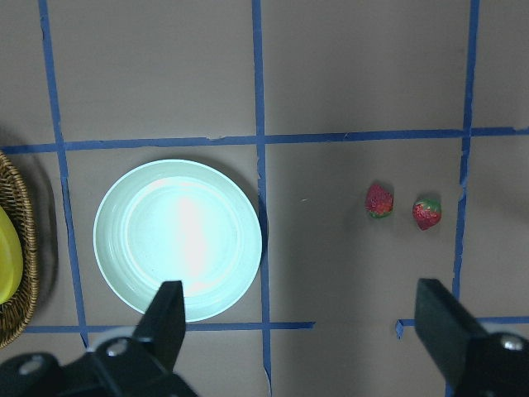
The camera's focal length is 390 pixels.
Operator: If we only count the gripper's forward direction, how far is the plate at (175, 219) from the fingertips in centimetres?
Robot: 29.6
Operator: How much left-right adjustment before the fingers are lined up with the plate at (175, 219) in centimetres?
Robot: left by 13.3
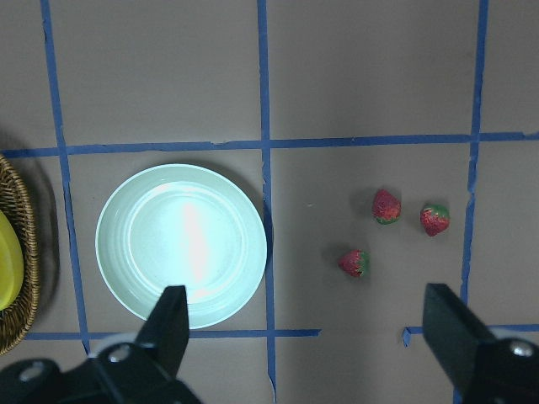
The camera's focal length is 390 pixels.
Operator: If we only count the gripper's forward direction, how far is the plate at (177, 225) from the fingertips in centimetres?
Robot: 29.7
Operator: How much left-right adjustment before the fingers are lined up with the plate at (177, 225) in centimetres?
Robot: left by 13.5
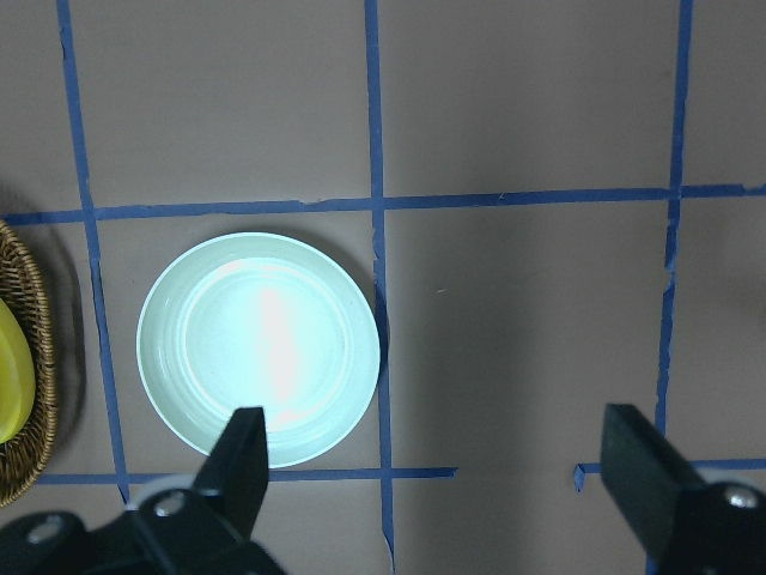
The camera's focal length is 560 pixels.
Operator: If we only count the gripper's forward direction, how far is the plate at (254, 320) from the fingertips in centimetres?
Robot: 29.8
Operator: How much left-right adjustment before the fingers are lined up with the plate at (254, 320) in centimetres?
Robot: left by 13.3
